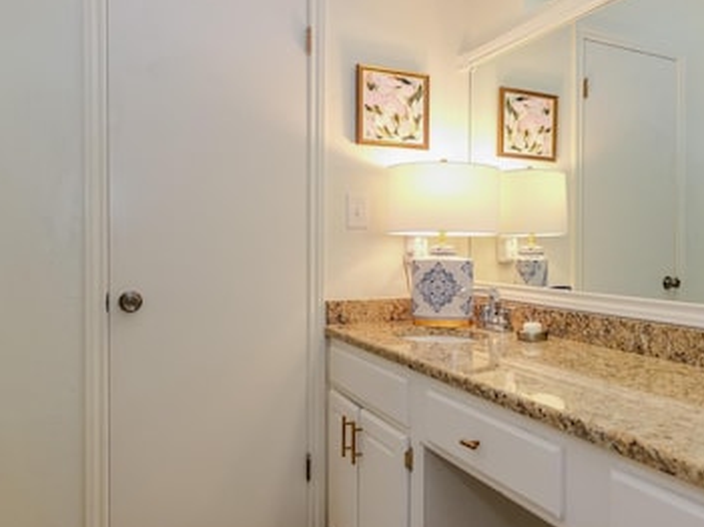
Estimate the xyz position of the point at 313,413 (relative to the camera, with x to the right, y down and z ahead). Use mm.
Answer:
(-125, 551, 2210)

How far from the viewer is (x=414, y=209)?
2065mm

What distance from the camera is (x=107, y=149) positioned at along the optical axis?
1.96 meters

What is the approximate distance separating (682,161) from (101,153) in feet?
5.61

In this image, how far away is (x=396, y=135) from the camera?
2.29 metres

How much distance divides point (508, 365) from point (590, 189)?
0.70 metres

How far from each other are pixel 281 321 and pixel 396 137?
0.82 meters

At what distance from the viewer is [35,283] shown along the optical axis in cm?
191

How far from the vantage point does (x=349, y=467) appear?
1.97 meters

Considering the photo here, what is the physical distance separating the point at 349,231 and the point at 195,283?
58cm

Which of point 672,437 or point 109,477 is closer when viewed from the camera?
point 672,437

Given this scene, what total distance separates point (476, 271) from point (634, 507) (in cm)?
154

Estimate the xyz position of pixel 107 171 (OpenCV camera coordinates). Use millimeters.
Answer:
(-737, -287, 1966)

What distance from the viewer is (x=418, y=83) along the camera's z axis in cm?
231

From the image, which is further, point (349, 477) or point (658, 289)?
point (349, 477)

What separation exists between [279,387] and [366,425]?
0.44 meters

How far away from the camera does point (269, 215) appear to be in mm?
2145

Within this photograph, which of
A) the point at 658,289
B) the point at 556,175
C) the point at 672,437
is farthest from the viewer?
the point at 556,175

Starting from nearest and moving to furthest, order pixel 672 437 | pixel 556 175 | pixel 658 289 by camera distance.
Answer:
pixel 672 437 → pixel 658 289 → pixel 556 175

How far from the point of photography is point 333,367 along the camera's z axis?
7.08 feet

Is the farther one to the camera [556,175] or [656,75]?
[556,175]

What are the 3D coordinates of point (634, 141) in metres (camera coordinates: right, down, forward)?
(0.83, -0.36, 1.60)

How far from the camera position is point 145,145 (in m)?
2.00
